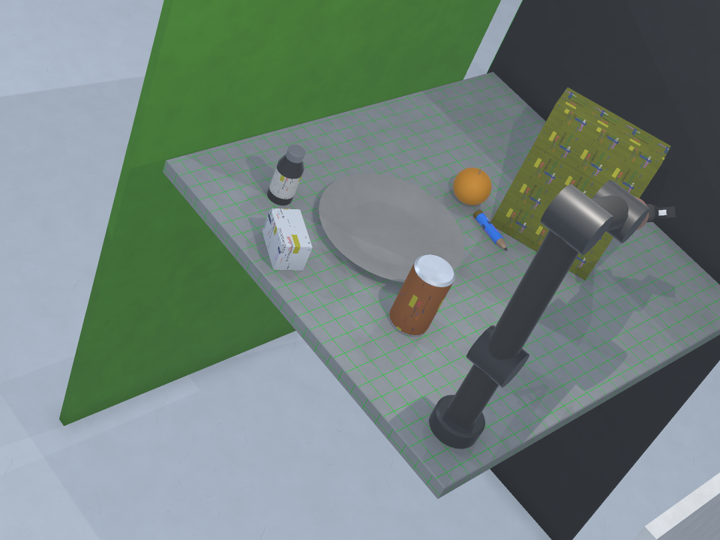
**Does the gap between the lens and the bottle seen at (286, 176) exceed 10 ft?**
No

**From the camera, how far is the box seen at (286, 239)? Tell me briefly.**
Roughly 6.1 ft from the viewpoint.

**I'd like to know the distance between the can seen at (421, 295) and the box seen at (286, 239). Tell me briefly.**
~0.7 ft

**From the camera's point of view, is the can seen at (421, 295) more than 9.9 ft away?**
No

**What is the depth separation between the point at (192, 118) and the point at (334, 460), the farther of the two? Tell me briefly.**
2.1 ft, approximately.

